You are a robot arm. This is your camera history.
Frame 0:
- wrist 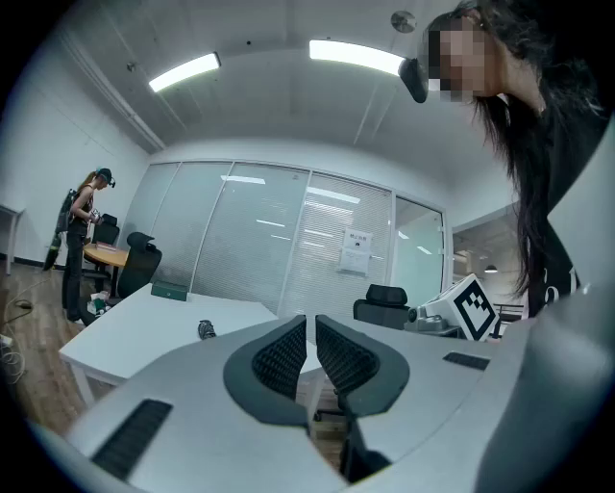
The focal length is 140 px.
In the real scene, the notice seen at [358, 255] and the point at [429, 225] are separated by 1.22 metres, point to point.
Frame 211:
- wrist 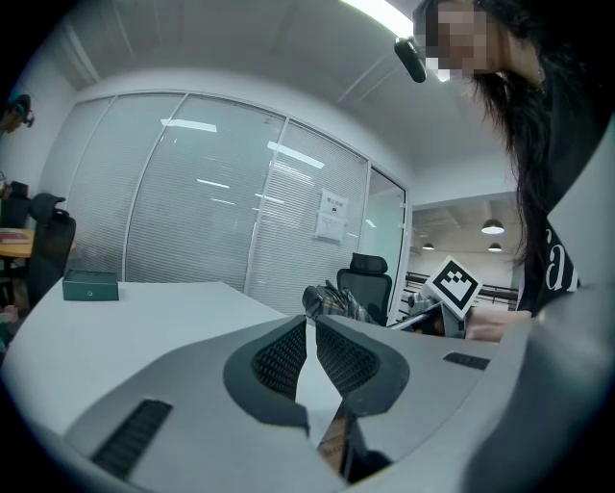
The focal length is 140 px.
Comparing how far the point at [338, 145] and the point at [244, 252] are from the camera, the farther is the point at [338, 145].
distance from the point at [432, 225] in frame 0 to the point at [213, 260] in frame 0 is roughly 2.85 metres
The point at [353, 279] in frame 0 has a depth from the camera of 1.48 metres.
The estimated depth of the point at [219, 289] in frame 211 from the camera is 0.80 metres.
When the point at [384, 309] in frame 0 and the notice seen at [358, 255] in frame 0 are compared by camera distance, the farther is the notice seen at [358, 255] in frame 0.
